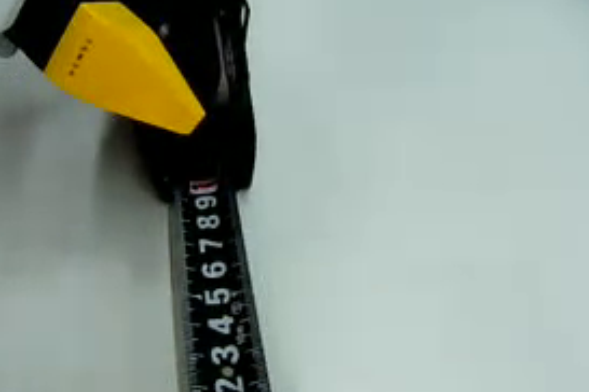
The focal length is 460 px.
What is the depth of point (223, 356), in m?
0.118
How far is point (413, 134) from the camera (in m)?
0.208
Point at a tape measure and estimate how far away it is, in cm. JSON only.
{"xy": [225, 360], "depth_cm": 11.8}
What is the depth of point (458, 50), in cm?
25.0
